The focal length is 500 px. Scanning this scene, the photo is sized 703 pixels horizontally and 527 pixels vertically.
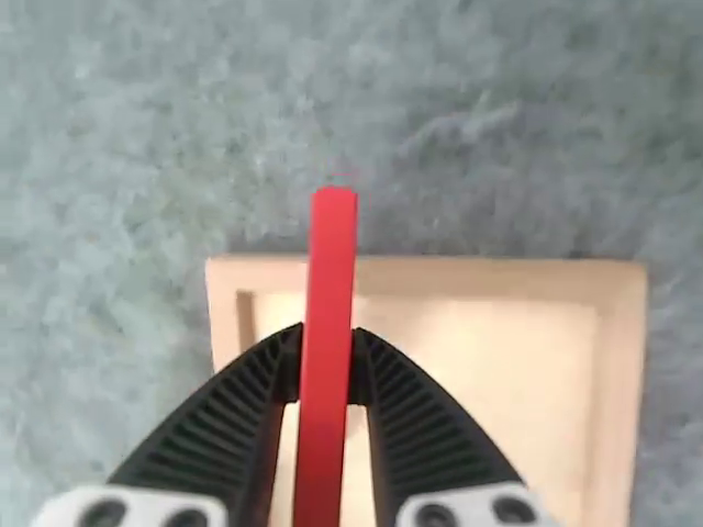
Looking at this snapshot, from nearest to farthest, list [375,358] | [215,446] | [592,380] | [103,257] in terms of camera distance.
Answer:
[215,446], [375,358], [592,380], [103,257]

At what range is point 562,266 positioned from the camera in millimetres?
139

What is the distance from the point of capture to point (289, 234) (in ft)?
0.56

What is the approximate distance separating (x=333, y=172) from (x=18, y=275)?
0.15 metres

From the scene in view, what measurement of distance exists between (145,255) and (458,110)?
12.6 cm

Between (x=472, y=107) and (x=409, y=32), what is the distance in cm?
2.8

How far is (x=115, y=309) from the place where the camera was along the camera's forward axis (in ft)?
0.66

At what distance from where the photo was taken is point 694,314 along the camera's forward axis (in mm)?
138

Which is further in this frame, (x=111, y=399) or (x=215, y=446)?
(x=111, y=399)

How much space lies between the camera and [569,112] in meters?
0.14

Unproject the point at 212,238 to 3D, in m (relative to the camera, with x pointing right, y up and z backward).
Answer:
(-0.048, 0.007, -0.181)

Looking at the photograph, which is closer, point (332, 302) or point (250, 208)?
point (332, 302)

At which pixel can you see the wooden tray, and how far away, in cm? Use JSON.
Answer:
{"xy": [621, 363], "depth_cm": 14.1}

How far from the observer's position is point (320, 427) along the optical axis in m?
0.10

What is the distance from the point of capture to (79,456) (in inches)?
9.03

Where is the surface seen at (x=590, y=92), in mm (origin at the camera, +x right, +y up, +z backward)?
(66, 45, -135)

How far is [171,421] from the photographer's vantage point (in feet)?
0.30

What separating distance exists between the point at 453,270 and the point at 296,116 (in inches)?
2.75
